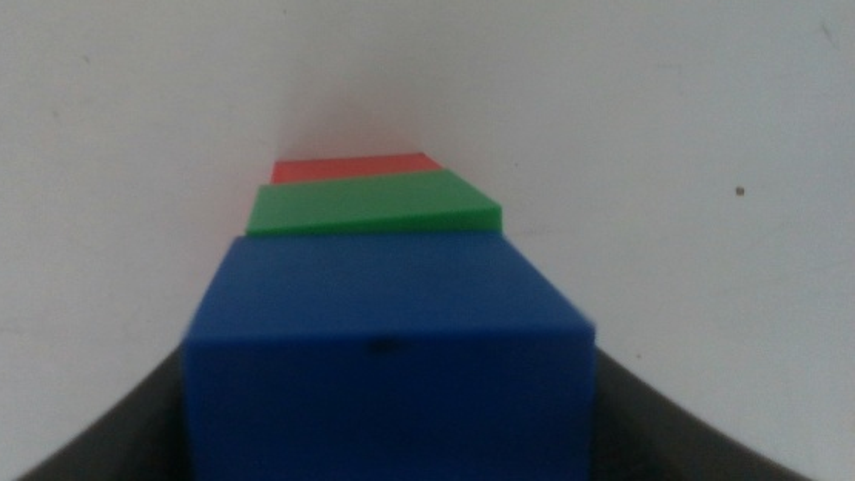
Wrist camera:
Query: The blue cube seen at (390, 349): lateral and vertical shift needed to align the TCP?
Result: left by 0.001 m / up by 0.015 m
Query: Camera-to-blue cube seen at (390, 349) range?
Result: 0.099 m
